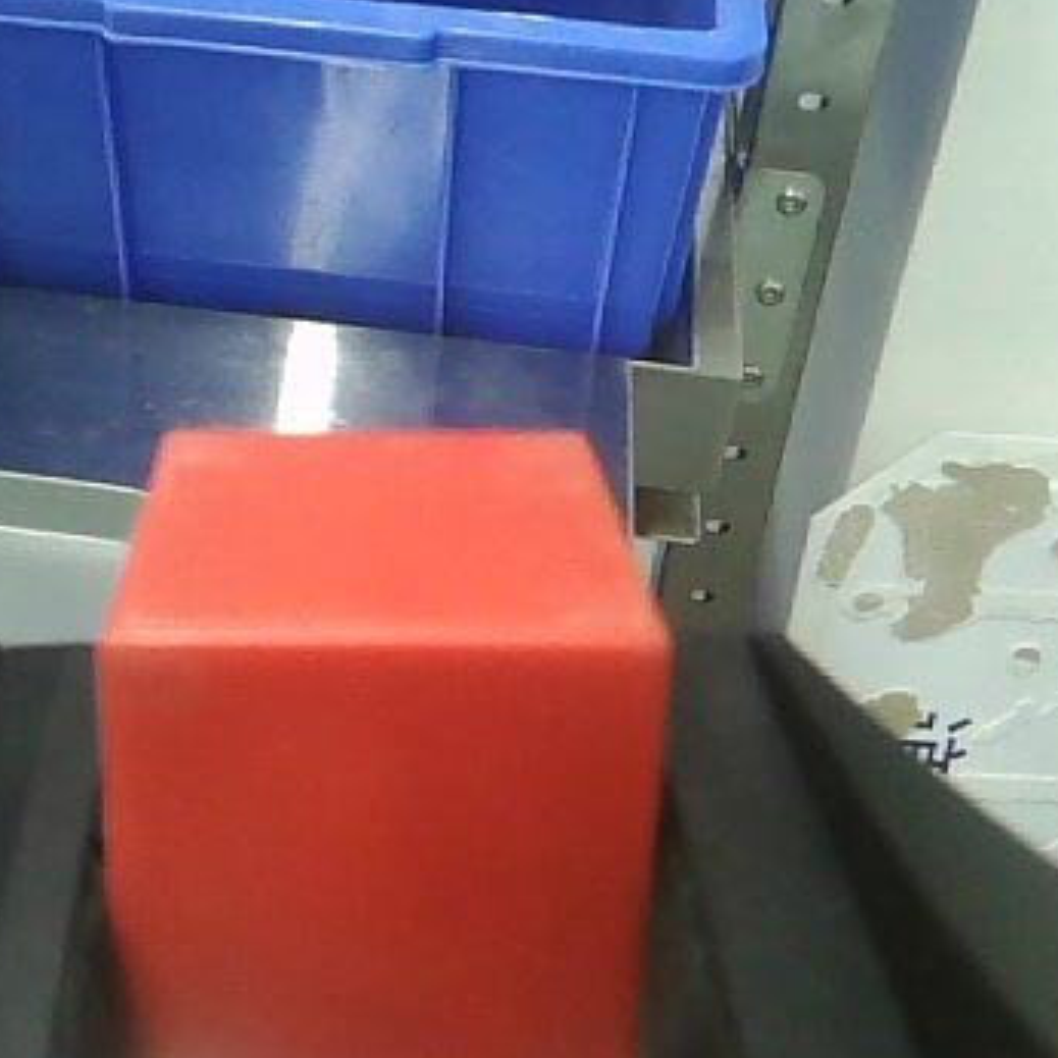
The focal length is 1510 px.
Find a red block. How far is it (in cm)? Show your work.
Position in the image: (386, 643)
Endpoints: (105, 764), (658, 764)
Size in the image = 658 - 105 = 553 px
Actual size ≈ 3.1 cm
Depth = focal length × actual size / size in the image = 1510 × 3.1 / 553 = 8.5 cm
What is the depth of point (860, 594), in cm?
89.0
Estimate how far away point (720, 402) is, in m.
0.62
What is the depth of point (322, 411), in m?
0.57
